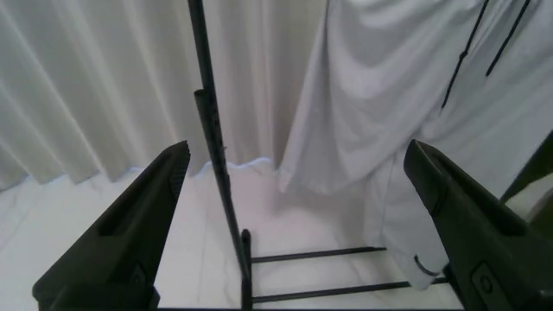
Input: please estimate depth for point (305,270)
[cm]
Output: 100.8 centimetres
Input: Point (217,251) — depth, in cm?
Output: 105.5 centimetres
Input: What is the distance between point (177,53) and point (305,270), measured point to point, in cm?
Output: 92.6 centimetres
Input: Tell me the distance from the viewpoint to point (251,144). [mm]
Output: 1366 millimetres
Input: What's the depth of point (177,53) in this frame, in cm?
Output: 103.8 centimetres
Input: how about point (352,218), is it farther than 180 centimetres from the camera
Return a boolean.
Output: false
